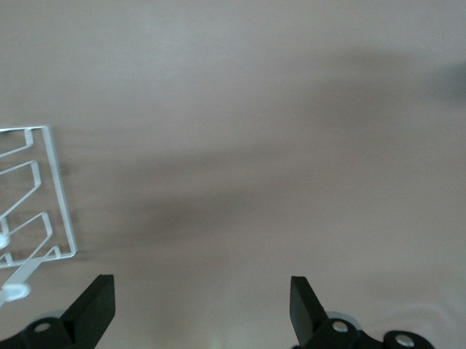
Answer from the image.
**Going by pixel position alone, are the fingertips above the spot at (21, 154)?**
no

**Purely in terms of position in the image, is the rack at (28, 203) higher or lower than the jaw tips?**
higher

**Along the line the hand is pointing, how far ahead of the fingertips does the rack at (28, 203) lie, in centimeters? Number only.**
32

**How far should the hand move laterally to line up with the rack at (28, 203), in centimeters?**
left 31

